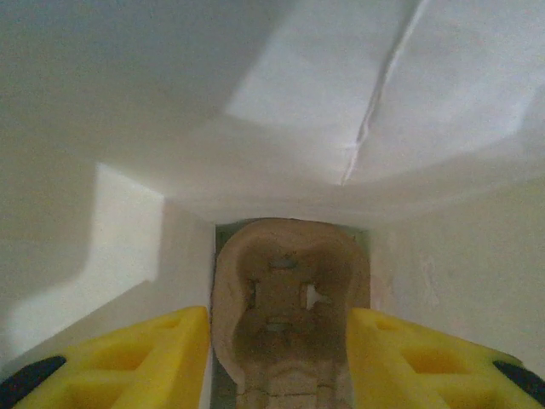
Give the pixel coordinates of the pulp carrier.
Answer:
(289, 298)

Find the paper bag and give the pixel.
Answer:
[281,119]

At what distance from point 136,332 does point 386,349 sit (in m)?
0.054

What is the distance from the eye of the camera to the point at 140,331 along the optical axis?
2.94 inches

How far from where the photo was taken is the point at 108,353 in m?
0.068

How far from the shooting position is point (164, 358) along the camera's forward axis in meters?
0.064

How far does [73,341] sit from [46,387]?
15mm

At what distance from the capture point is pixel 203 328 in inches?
3.49

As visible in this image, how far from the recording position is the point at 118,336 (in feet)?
0.236

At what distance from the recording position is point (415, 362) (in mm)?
71

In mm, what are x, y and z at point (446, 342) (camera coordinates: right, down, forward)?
(37, 29, 70)

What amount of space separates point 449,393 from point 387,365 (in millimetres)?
11

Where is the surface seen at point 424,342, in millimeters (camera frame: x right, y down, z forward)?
(32, 29, 70)

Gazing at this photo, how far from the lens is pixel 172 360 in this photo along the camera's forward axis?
65mm

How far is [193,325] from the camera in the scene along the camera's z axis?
0.079 m
